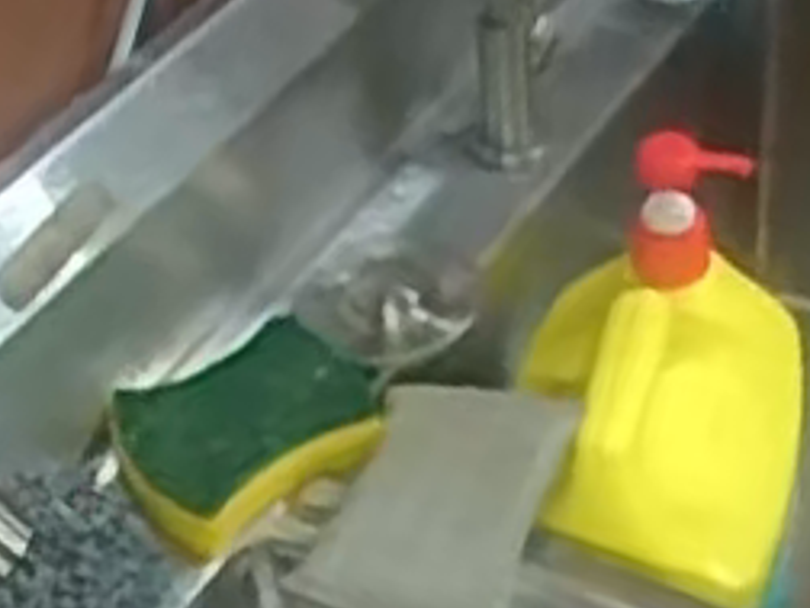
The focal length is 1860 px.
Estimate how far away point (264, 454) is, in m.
0.79
